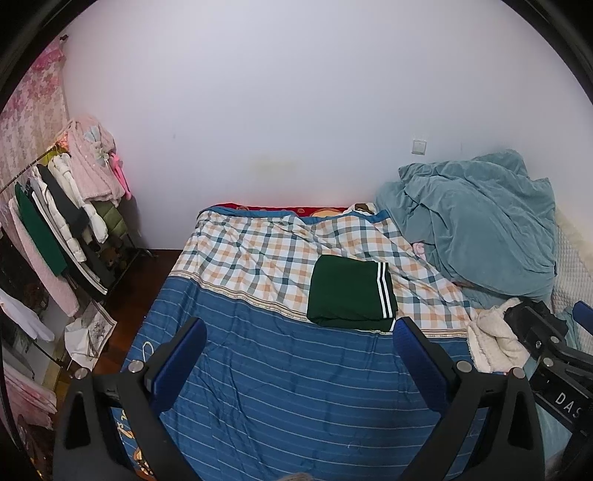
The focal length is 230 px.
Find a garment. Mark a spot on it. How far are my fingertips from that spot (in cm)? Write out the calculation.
Where the fingertips would meet: at (298, 309), depth ~ 13.1 cm
Garment: at (351, 293), depth ~ 80.0 cm
Ahead = object depth - fingertip depth = 80.0 - 13.1 = 66.9 cm
Right of the fingertips ~ 18.9 cm
Down from the fingertips ~ 12.2 cm
Distance = sqrt(ahead**2 + right**2 + down**2) = sqrt(66.9**2 + 18.9**2 + 12.2**2) = 70.6 cm
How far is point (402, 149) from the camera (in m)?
1.021
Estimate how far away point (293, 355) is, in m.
0.680
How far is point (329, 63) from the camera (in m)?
0.776
